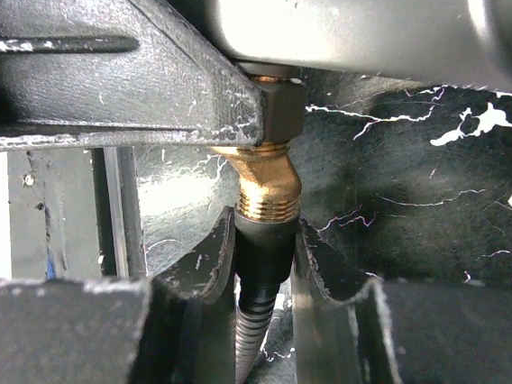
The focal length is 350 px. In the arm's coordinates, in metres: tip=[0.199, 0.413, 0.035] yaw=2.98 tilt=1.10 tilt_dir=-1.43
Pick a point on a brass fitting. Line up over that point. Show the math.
Brass fitting: at (269, 181)
Spot straight below the gripper: (291, 218)
Offset right in the picture ≈ 0.026 m (measured parallel to the ground, though from here the point appears left of the landing spot)
Offset up in the picture ≈ 0.008 m
Picture right, in the arm's axes = (cos(yaw), sin(yaw)) = (cos(2.98), sin(2.98)) = (-0.987, 0.161)
Picture up, in the arm's axes = (-sin(yaw), cos(yaw)) = (-0.161, -0.987)
Move = offset right × picture right + offset up × picture up = 0.026 × (-0.987, 0.161) + 0.008 × (-0.161, -0.987) = (-0.027, -0.004) m
Goal = tip + move = (0.199, 0.413) + (-0.027, -0.004) = (0.172, 0.409) m
Length of the move = √((-0.027)² + (-0.004)²) = 0.027 m
Lined up already (within 0.02 m)? 0.027 ≥ 0.02, so no
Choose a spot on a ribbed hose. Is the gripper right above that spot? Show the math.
Ribbed hose: at (255, 307)
Spot straight below the gripper: (291, 218)
Offset right in the picture ≈ 0.007 m (measured parallel to the ground, though from here the point appears left of the landing spot)
Offset up in the picture ≈ -0.032 m
Picture right, in the arm's axes = (cos(yaw), sin(yaw)) = (cos(2.98), sin(2.98)) = (-0.987, 0.161)
Picture up, in the arm's axes = (-sin(yaw), cos(yaw)) = (-0.161, -0.987)
Move = offset right × picture right + offset up × picture up = 0.007 × (-0.987, 0.161) + (-0.032) × (-0.161, -0.987) = (-0.002, 0.033) m
Goal = tip + move = (0.199, 0.413) + (-0.002, 0.033) = (0.197, 0.446) m
Length of the move = √((-0.002)² + 0.033²) = 0.033 m
Lined up (within 0.02 m)? 0.033 ≥ 0.02, so no
